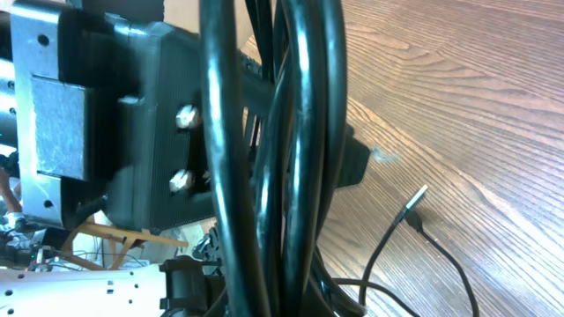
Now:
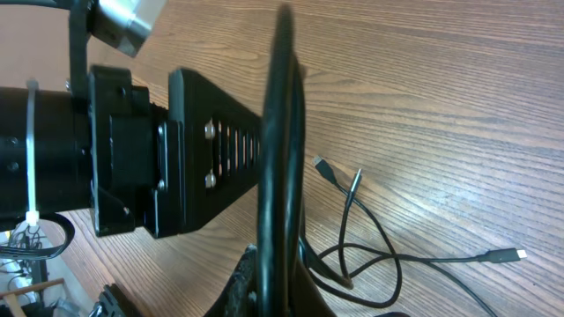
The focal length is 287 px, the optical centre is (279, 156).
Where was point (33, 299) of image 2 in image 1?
hidden
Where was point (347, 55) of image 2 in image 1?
[526, 60]
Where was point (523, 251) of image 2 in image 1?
out of view
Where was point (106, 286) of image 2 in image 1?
[215, 223]
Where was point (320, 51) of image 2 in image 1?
[489, 51]
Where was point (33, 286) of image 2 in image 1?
hidden
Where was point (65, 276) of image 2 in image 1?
hidden
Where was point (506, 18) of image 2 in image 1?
out of view
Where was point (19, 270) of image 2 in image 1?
hidden
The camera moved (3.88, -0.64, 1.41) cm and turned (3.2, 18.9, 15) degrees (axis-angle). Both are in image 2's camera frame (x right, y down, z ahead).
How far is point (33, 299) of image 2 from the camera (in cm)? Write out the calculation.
Same point in image 1: hidden, so can't triangulate
Depth ≈ 206.7 cm
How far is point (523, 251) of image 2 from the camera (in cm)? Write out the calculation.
Same point in image 1: out of view, so can't triangulate
Depth ≈ 28.1 cm
